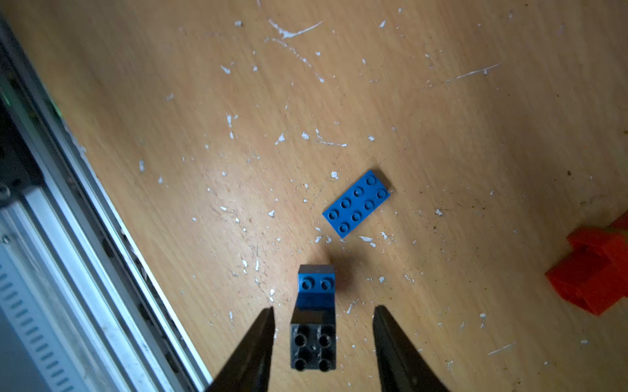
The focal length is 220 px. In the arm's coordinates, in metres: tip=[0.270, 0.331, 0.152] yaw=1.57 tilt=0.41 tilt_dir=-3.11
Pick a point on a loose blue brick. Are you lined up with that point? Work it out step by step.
Loose blue brick: at (357, 203)
Where the gripper would land: (320, 237)
Offset right in the image ~ 0.035 m
Offset up in the image ~ 0.037 m
Image right, in the arm's axes = (cos(yaw), sin(yaw)) = (cos(1.57), sin(1.57)) = (0.001, 1.000)
Image up, in the arm's axes = (-sin(yaw), cos(yaw)) = (-1.000, 0.001)
Move = offset right * image right + offset up * image up = 0.035 * (0.001, 1.000) + 0.037 * (-1.000, 0.001) = (-0.037, 0.035) m
Target = tip + move = (0.270, 0.331) + (-0.037, 0.035) = (0.233, 0.366) m
Distance to move = sqrt((-0.037)**2 + 0.035**2) = 0.051 m
Lined up (within 0.02 m)? 0.051 >= 0.02, so no
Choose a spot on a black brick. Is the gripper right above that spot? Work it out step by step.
Black brick: at (313, 342)
Where the gripper would land: (320, 237)
Offset right in the image ~ -0.004 m
Offset up in the image ~ -0.042 m
Image right, in the arm's axes = (cos(yaw), sin(yaw)) = (cos(1.57), sin(1.57)) = (0.001, 1.000)
Image up, in the arm's axes = (-sin(yaw), cos(yaw)) = (-1.000, 0.001)
Move = offset right * image right + offset up * image up = -0.004 * (0.001, 1.000) + (-0.042) * (-1.000, 0.001) = (0.042, -0.004) m
Target = tip + move = (0.270, 0.331) + (0.042, -0.004) = (0.312, 0.327) m
Distance to move = sqrt(0.042**2 + (-0.004)**2) = 0.042 m
Lined up (within 0.02 m)? 0.042 >= 0.02, so no
